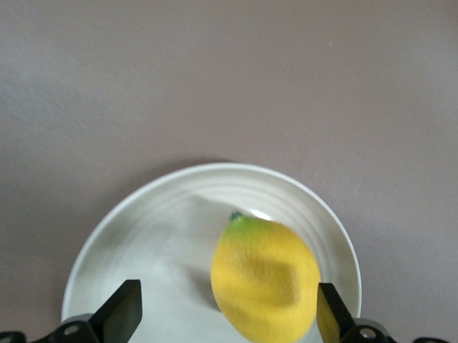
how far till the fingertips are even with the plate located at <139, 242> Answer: 3.4 centimetres or so.
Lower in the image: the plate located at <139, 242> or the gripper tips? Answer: The gripper tips are lower in the image.
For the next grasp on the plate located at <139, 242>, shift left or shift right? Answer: Left, judging by the image.
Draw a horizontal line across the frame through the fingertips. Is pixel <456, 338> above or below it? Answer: Pixel <456, 338> appears below the fingertips in the frame.
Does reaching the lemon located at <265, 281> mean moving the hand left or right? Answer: From what I can see, right.
